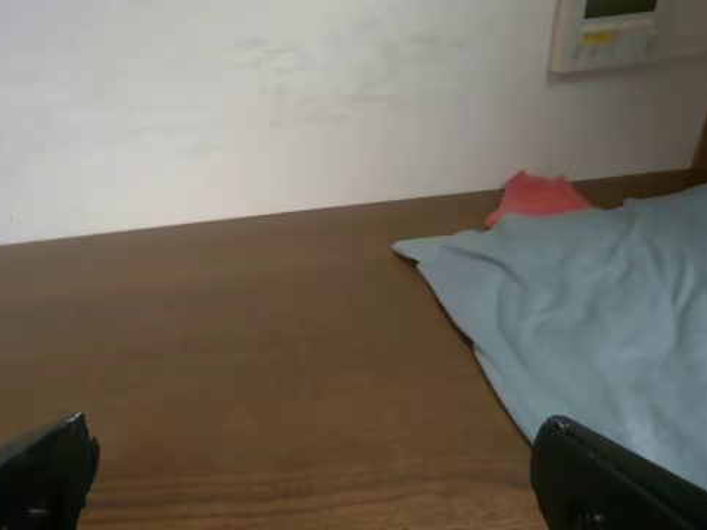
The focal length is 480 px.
extra depth of pixel (361, 162) over pixel (290, 255) - 8.9cm.
real distance pixel (248, 146) to pixel (444, 390) - 38.5cm.
measured distance pixel (161, 292) to pixel (582, 175) - 55.7cm.
range pixel (494, 28) to pixel (290, 255) - 34.6cm.
